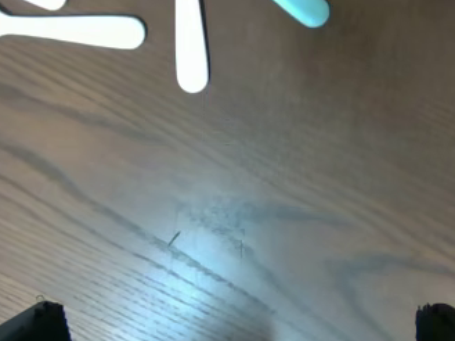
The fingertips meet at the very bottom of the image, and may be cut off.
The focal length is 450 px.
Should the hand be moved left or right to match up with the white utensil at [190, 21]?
For the white utensil at [190, 21], it's left.
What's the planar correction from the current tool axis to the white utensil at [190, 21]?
Move 0.033 metres to the left and 0.026 metres up.
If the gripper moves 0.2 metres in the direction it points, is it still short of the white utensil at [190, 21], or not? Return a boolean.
true
